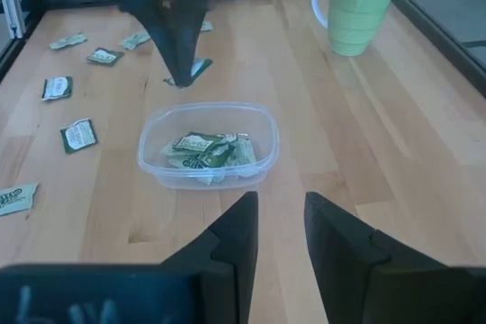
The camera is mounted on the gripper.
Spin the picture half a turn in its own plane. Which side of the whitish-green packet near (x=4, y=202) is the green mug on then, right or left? left
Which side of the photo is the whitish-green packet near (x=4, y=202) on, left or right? left
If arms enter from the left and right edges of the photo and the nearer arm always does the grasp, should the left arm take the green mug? no
